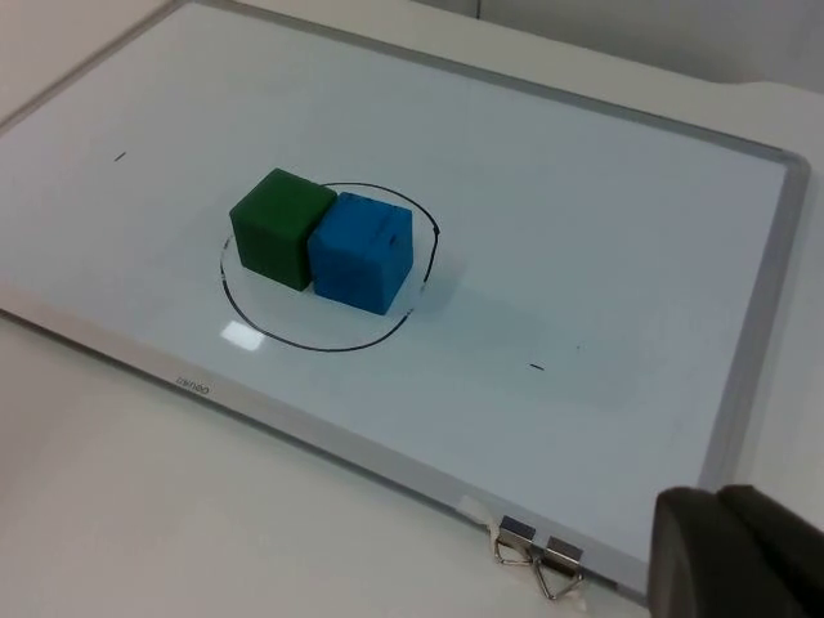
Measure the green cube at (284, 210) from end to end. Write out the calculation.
Physical span ~ 6.6 cm
Edges: (259, 273), (298, 177)
Span in the image = sqrt((298 - 259)**2 + (273 - 177)**2) = 104 px
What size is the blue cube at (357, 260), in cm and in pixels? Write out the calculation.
Physical span ~ 6.7 cm
Edges: (344, 302), (378, 201)
Span in the image = sqrt((378 - 344)**2 + (302 - 201)**2) = 107 px
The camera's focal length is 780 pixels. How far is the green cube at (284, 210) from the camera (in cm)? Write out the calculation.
Depth = focal length * physical span / span in the image = 780 * 6.6 / 104 = 49.5 cm
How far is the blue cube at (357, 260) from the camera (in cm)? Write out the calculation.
Depth = focal length * physical span / span in the image = 780 * 6.7 / 107 = 48.8 cm
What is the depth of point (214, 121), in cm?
63.0
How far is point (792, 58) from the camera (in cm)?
67.8
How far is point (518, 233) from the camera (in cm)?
54.8
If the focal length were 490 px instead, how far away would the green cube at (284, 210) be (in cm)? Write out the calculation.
Depth = focal length * physical span / span in the image = 490 * 6.6 / 104 = 31.1 cm
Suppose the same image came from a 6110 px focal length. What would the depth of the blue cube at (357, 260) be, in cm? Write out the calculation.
Depth = focal length * physical span / span in the image = 6110 * 6.7 / 107 = 382.6 cm
